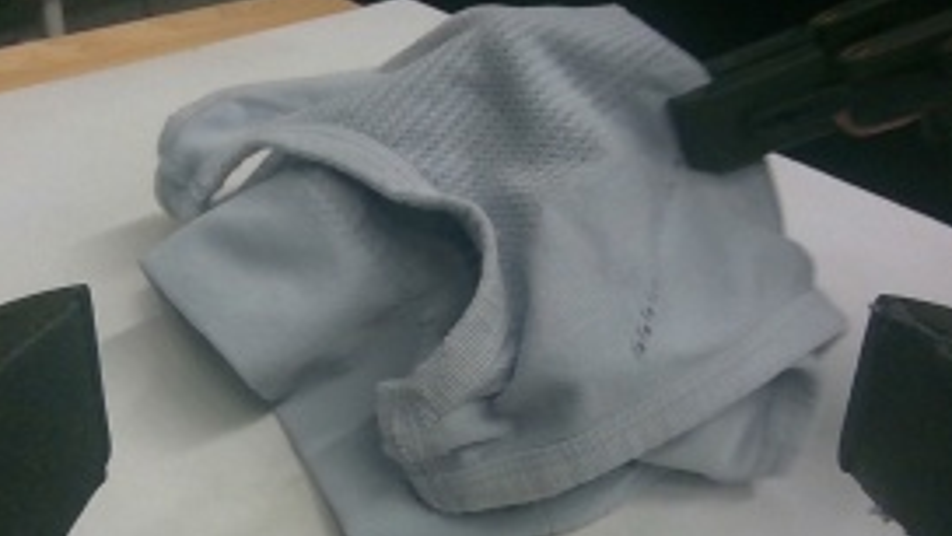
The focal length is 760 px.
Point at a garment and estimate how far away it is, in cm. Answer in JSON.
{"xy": [523, 317], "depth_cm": 19.7}
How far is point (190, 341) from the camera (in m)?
0.270
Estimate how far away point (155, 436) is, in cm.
23.5
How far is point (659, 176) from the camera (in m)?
0.217
